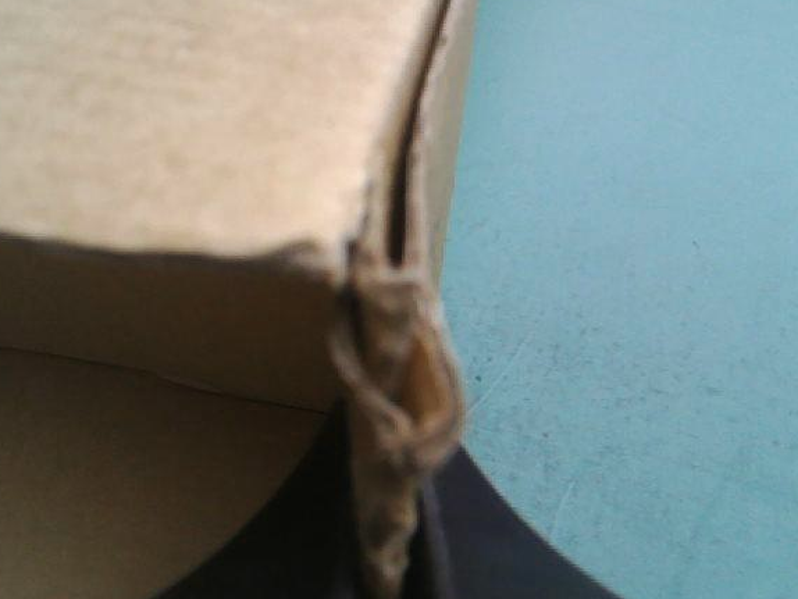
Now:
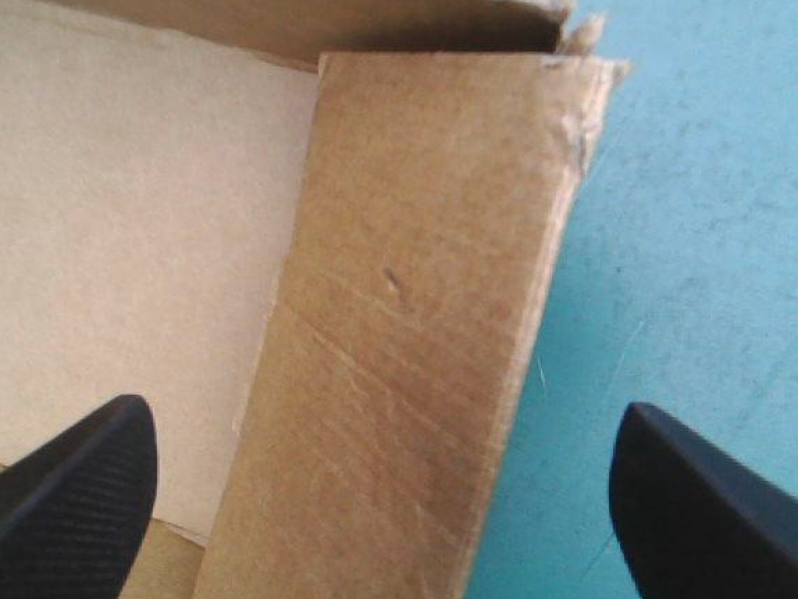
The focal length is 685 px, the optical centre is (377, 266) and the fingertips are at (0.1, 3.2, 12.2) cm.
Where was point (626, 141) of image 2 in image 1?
[540, 335]
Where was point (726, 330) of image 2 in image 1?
[646, 494]
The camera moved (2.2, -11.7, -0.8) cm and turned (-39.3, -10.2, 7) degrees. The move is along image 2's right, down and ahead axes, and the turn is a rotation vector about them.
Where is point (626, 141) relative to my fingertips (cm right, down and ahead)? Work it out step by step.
Same point in image 1: (540, 335)
Lens distortion: small
Corrected for the turn = (540, 335) rotated by (39.3, 10.2, -7) degrees = (707, -242)
Parallax in y = -242 - 141 = -383 px
Pixels from centre = -242 - 266 = -508 px
Depth = (focal length * move down - pixels from centre * move ahead) / parallax = (685 * (-11.7) - (-508) * (-0.8)) / (-383) = (-8014.5 - 406.4) / (-383) = -8420.9 / (-383) = 22.0 cm
Right of the camera = (x - centre x) * depth / focal length = (626 - 377) * 22.0 / 685 = 8.0 cm
Down from the camera = (y - centre y) * depth / focal length = (141 - 266) * 22.0 / 685 = -4.0 cm
From the fingertips = (right, down, depth) - fingertips = (8.0, -4.0, 22.0) - (0.1, 3.2, 12.2) = (7.9, -7.2, 9.8) cm
Between the fingers? no
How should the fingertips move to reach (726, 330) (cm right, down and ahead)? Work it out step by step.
Same point in image 1: (646, 494)
Lens distortion: small
Corrected for the turn = (646, 494) rotated by (39.3, 10.2, -7) degrees = (813, -47)
Parallax in y = -47 - 330 = -377 px
Pixels from centre = -47 - 266 = -313 px
Depth = (focal length * move down - pixels from centre * move ahead) / parallax = (685 * (-11.7) - (-313) * (-0.8)) / (-377) = (-8014.5 - 250.4) / (-377) = -8264.9 / (-377) = 21.9 cm
Right of the camera: about 11.0 cm
Down from the camera: about 2.0 cm
From the fingertips = (right, down, depth) - fingertips = (11.0, 2.0, 21.9) - (0.1, 3.2, 12.2) = (10.9, -1.2, 9.7) cm
Between the fingers? no
